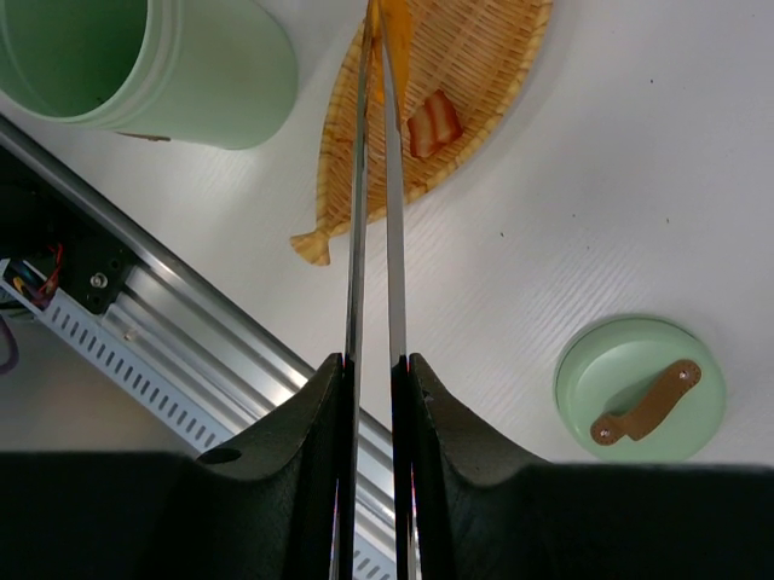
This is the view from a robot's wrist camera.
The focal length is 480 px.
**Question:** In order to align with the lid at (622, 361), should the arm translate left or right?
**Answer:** Right.

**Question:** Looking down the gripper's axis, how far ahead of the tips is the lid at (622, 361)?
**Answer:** 87 mm.

